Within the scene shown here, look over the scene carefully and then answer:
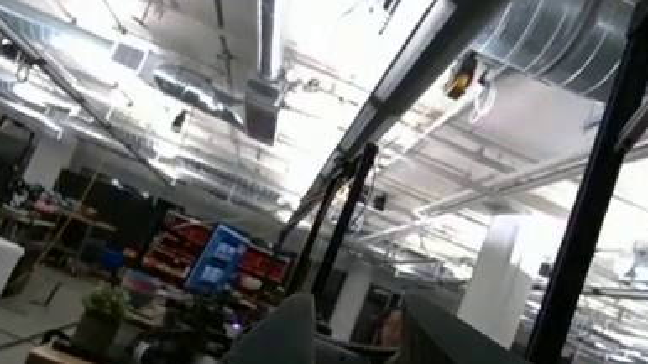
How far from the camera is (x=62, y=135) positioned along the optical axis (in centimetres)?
592.9

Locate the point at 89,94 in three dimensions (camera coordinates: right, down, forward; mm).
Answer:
(-2546, -942, 5923)

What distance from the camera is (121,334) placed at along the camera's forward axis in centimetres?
210.1

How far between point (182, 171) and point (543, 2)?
14.394 ft

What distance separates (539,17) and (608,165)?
1.80 m

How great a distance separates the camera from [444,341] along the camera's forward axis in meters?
0.08

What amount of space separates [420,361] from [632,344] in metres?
6.24

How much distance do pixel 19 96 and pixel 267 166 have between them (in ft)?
9.04

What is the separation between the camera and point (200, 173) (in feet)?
19.46

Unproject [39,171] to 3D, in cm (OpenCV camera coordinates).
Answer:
(-310.1, -10.7, 585.8)

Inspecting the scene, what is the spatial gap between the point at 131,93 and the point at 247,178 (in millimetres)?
1549

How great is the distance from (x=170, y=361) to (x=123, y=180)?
438.6cm

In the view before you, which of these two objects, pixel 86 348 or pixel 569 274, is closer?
pixel 569 274

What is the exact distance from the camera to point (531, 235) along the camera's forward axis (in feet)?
16.31

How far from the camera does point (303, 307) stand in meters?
0.10

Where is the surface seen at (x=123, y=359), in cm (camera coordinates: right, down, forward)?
(-73.9, 65.4, 193.6)

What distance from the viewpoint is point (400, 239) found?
5.78 m

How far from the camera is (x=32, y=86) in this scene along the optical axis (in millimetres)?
5827

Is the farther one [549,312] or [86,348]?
[86,348]

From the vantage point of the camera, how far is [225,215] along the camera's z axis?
19.611 ft
